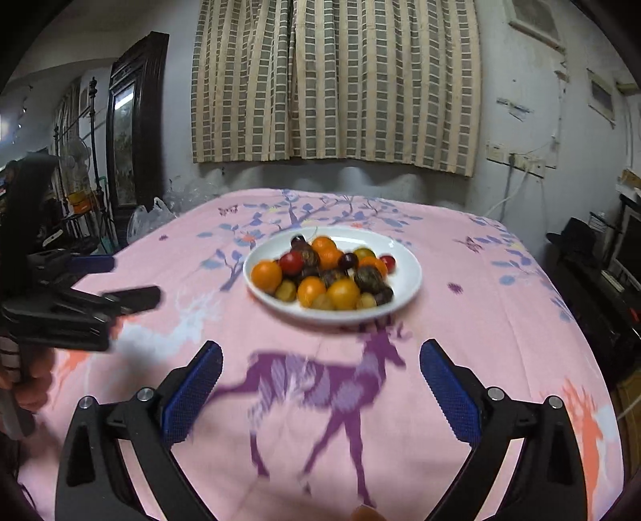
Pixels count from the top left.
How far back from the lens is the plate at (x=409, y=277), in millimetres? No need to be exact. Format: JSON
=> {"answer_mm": 335}
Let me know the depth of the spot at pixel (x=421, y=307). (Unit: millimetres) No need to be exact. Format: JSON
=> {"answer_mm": 310}
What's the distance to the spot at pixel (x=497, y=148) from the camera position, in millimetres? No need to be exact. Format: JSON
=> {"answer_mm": 796}
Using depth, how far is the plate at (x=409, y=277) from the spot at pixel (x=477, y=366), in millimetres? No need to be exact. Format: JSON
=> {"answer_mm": 160}
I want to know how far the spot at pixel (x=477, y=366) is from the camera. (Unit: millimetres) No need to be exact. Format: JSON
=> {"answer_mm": 215}
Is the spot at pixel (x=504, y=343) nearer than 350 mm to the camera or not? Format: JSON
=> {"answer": true}
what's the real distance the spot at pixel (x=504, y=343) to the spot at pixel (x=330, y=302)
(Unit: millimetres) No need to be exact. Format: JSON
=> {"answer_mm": 225}
